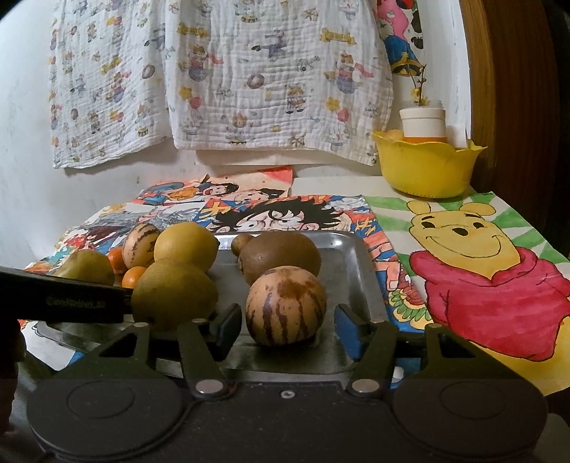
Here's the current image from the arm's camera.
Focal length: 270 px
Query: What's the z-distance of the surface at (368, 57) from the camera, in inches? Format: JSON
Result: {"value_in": 16}
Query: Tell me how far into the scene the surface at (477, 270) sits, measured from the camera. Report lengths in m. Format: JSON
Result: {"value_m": 0.22}
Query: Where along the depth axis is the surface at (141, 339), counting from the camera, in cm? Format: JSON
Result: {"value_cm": 7}
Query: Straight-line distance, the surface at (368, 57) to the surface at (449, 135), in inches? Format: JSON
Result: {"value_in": 8}
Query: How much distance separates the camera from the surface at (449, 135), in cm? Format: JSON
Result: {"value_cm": 39}
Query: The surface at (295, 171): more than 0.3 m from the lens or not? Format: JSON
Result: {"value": true}
